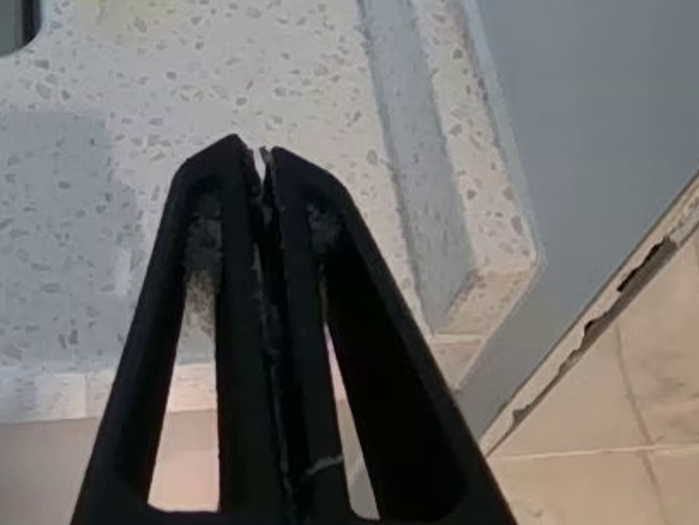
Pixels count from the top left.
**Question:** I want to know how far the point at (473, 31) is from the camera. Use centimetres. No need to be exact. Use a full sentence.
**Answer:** The distance from the camera to the point at (473, 31) is 28 centimetres.

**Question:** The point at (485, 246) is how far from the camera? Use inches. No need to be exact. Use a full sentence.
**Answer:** The range from the camera to the point at (485, 246) is 10 inches.

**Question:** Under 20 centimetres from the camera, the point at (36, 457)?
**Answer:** No

